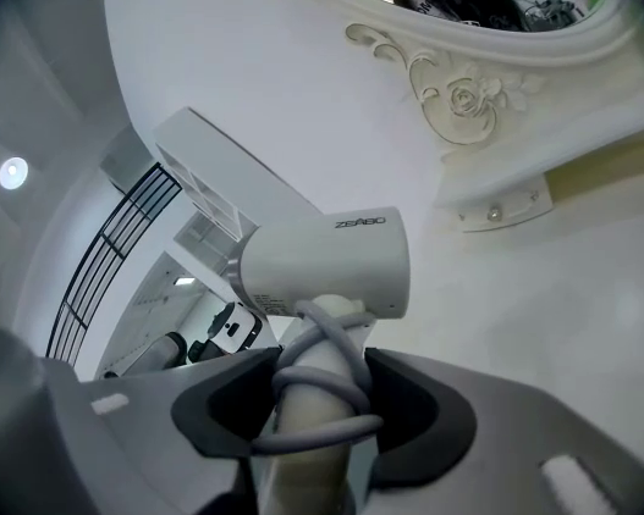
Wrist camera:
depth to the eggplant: not in view
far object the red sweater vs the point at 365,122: red sweater not visible
